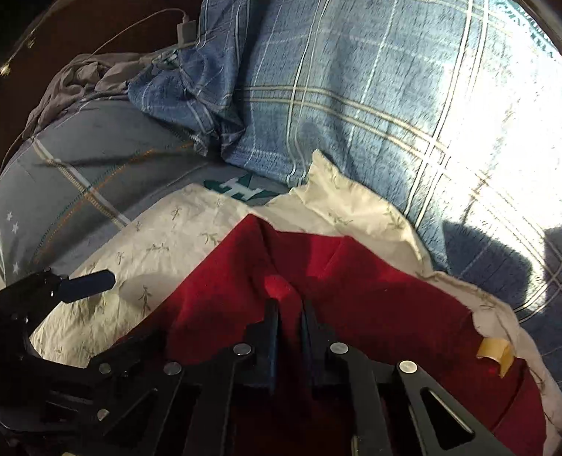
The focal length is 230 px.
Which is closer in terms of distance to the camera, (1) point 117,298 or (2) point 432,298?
(2) point 432,298

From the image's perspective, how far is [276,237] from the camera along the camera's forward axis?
6.40 inches

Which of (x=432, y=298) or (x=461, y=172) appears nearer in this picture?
(x=432, y=298)

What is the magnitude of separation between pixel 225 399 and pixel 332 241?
12.8 cm

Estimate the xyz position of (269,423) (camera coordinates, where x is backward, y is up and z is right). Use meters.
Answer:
(-0.076, -0.090, -0.006)

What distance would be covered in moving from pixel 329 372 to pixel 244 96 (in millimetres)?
359

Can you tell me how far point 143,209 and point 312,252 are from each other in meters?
0.208

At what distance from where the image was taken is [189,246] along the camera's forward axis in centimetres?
17.3

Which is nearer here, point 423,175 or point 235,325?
point 235,325

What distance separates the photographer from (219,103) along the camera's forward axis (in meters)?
0.293

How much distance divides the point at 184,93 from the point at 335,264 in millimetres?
331

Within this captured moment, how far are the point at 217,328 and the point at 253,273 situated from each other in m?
0.040

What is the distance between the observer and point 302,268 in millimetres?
147

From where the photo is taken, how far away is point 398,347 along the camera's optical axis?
0.325 ft

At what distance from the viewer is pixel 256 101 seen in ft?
0.997

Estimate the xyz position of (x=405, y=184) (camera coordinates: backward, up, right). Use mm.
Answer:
(-206, 46, 127)

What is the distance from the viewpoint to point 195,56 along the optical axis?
0.908ft

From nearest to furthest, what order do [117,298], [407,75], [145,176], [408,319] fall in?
[408,319], [117,298], [407,75], [145,176]

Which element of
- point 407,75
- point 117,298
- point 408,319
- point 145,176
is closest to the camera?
point 408,319

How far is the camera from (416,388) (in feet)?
0.156

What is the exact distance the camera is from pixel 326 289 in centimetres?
13.1

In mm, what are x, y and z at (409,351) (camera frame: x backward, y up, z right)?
(-96, -66, 70)

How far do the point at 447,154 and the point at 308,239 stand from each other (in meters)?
0.163
